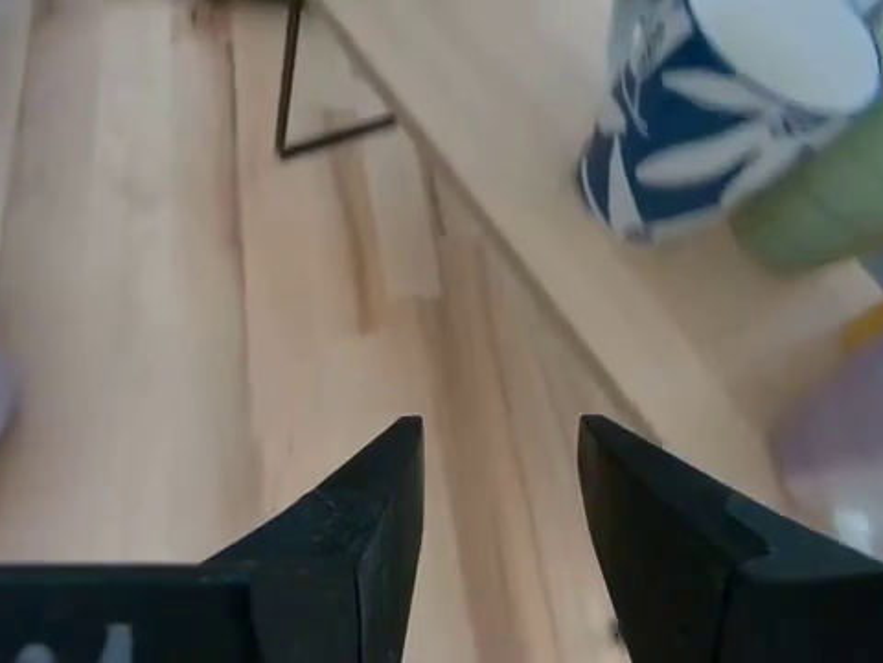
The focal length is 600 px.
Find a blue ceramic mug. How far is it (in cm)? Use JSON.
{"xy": [753, 74], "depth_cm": 20.0}
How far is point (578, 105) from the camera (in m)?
0.337
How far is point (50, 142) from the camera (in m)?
0.393
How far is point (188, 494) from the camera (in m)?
0.325
